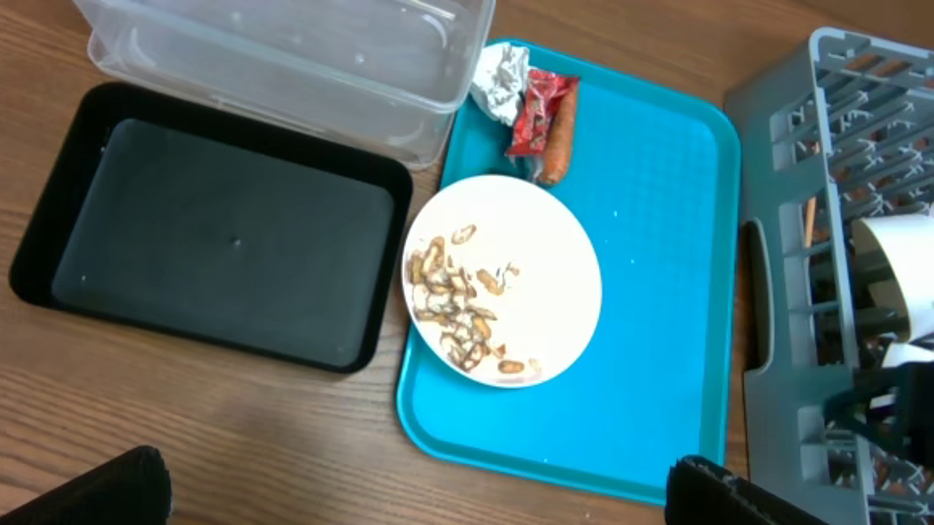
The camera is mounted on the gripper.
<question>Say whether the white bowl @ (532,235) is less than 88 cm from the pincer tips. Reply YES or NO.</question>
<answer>YES.</answer>
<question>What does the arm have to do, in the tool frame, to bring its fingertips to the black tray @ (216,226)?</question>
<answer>Left: 17.2 cm, down: 7.2 cm, forward: 34.9 cm.</answer>
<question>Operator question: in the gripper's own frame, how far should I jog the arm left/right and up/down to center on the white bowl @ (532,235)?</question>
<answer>Right: 10.1 cm, down: 9.2 cm.</answer>
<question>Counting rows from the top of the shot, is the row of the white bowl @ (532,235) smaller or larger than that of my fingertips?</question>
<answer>Smaller.</answer>
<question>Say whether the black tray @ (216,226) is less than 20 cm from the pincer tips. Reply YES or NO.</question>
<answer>NO.</answer>
